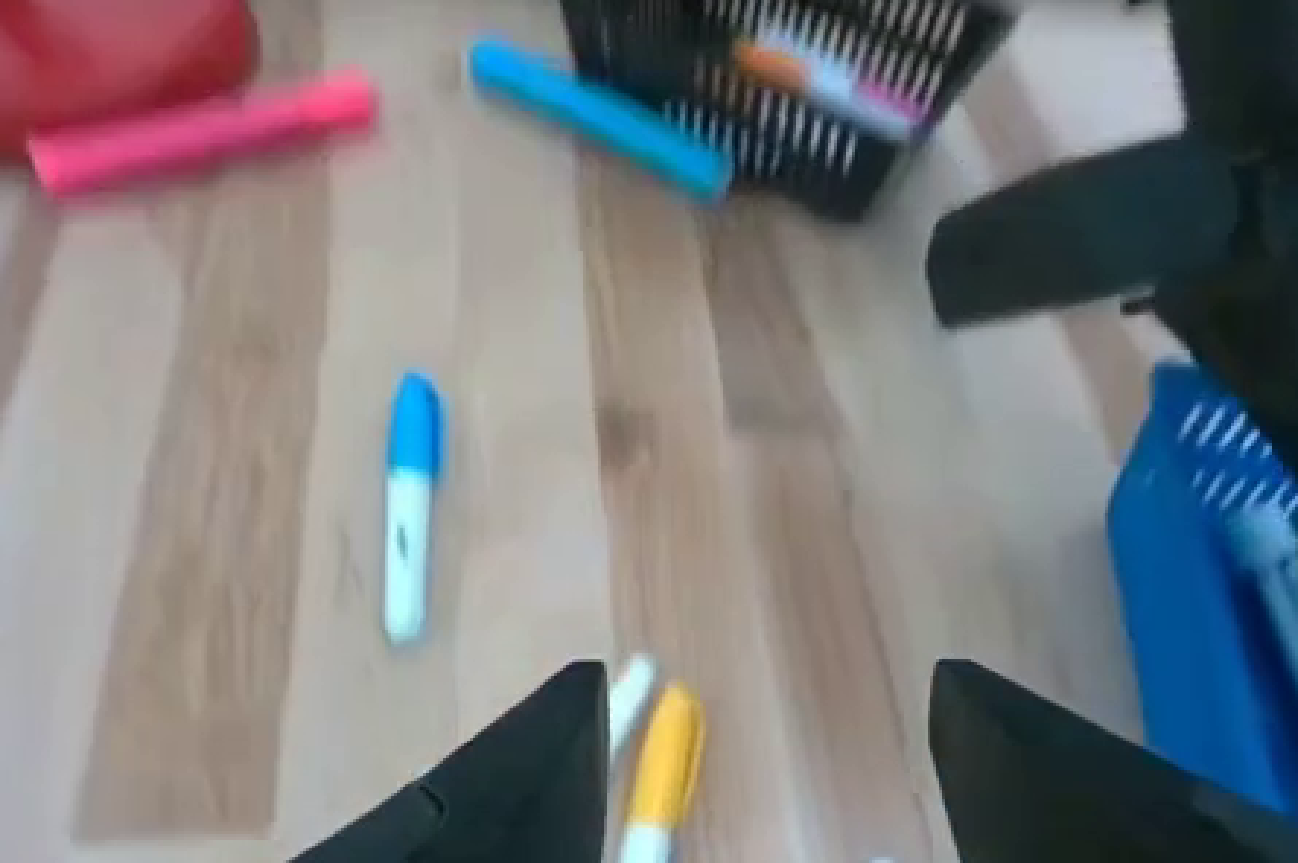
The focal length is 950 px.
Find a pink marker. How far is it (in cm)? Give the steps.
Position in the image: (173, 141)
Edges: (35, 169), (375, 100)
Apparent size = √((375 − 35)² + (169 − 100)²) = 347 px
Physical size ≈ 11.7 cm
Depth = focal length × physical size ÷ apparent size = 950 × 11.7 ÷ 347 = 32.0 cm
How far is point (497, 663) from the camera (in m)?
0.257
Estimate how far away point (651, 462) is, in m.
0.298
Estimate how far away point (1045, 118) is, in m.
0.422
